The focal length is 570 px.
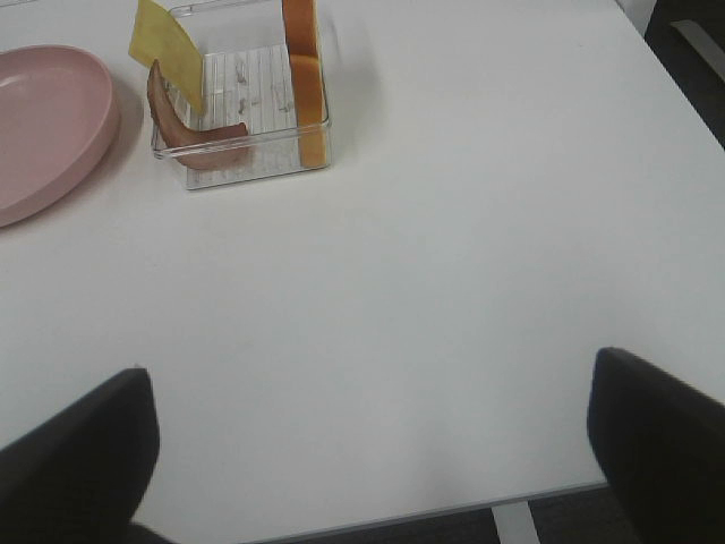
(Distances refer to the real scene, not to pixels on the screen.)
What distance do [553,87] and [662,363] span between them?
0.248 m

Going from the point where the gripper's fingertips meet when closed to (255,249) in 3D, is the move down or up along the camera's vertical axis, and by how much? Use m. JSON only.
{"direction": "up", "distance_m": 0.032}

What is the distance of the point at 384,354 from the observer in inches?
13.99

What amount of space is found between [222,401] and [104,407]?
0.261 m

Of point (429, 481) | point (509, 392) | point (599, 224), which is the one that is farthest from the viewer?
point (599, 224)

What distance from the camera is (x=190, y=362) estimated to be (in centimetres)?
36.6

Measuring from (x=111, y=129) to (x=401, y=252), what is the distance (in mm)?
270

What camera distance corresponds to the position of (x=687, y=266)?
370 mm

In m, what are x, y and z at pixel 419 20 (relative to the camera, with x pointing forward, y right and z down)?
(0.549, 0.055, -0.222)

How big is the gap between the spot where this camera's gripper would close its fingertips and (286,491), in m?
0.224

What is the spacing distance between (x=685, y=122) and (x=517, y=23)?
0.589 feet

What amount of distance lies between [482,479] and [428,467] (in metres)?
0.029

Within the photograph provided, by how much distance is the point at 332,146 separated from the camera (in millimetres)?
465

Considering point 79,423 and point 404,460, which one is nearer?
point 79,423

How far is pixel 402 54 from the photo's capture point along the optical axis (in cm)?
52.3

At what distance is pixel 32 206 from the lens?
0.433 metres

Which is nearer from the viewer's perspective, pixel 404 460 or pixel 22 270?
pixel 404 460

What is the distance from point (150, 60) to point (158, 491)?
31.7 centimetres

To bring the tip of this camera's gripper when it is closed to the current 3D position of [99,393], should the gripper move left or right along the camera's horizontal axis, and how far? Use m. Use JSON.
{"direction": "left", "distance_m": 0.048}

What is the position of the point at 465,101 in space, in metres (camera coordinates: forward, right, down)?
(0.480, 0.087, -0.127)

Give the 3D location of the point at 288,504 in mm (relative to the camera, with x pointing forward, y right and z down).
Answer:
(311, -41, 138)

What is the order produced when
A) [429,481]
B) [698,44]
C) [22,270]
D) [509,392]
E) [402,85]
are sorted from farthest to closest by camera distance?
[698,44]
[402,85]
[22,270]
[509,392]
[429,481]

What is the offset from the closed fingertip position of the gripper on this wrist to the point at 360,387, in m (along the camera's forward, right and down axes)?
(0.224, -0.001, 0.051)

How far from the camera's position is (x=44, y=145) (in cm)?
49.2

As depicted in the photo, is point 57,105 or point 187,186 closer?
point 187,186

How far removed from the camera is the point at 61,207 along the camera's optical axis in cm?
45.6

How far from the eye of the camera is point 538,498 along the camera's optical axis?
0.995 ft
